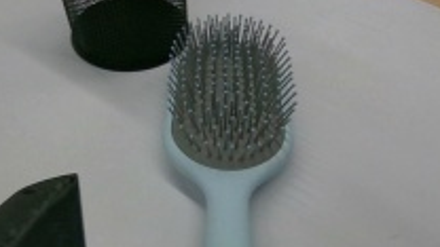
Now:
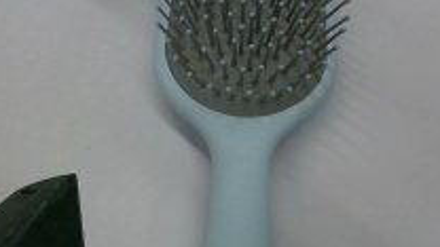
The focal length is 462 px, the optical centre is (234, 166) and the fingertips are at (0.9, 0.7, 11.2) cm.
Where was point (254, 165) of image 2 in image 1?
[238, 204]
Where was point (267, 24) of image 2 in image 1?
[242, 104]
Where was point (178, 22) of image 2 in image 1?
[182, 105]
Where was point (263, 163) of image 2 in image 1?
[244, 203]
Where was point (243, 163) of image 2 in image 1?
[229, 203]
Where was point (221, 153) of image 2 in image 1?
[212, 197]
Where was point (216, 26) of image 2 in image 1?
[208, 106]
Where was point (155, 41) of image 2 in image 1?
[163, 124]
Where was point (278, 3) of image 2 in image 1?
[248, 92]
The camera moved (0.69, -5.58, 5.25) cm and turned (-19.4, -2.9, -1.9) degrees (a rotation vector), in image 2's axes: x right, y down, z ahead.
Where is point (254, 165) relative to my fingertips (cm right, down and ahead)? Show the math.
Match in image 1: (238, 204)
Lens distortion: small
With the camera's turn undone = (238, 204) rotated by (19.4, 2.9, 1.9) degrees = (263, 45)
Parallax in y = 45 − 165 = -120 px
Pixels from centre = 45 − 166 = -121 px
Depth = (focal length × move down − pixels from centre × move ahead) / parallax = (462 × (-5.58) − (-121) × 5.25) / (-120) = (-2577.96 − (-635.25)) / (-120) = -1942.71 / (-120) = 16.2 cm
Right of the camera = (x − centre x) × depth / focal length = (254 − 234) × 16.2 / 462 = 0.7 cm
Down from the camera = (y − centre y) × depth / focal length = (165 − 166) × 16.2 / 462 = 0.0 cm
From the fingertips = (right, down, depth) − fingertips = (0.7, 0.0, 16.2) − (0.9, 0.7, 11.2) = (-0.2, -0.7, 5.0) cm
Between the fingers? no
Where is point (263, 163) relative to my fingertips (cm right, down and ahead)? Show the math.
Match in image 1: (244, 203)
Lens distortion: small
With the camera's turn undone = (244, 203) rotated by (19.4, 2.9, 1.9) degrees = (270, 44)
Parallax in y = 44 − 163 = -119 px
Pixels from centre = 44 − 166 = -122 px
Depth = (focal length × move down − pixels from centre × move ahead) / parallax = (462 × (-5.58) − (-122) × 5.25) / (-119) = (-2577.96 − (-640.5)) / (-119) = -1937.46 / (-119) = 16.3 cm
Right of the camera = (x − centre x) × depth / focal length = (263 − 234) × 16.3 / 462 = 1.0 cm
Down from the camera = (y − centre y) × depth / focal length = (163 − 166) × 16.3 / 462 = -0.1 cm
From the fingertips = (right, down, depth) − fingertips = (1.0, -0.1, 16.3) − (0.9, 0.7, 11.2) = (0.1, -0.8, 5.1) cm
Between the fingers? no
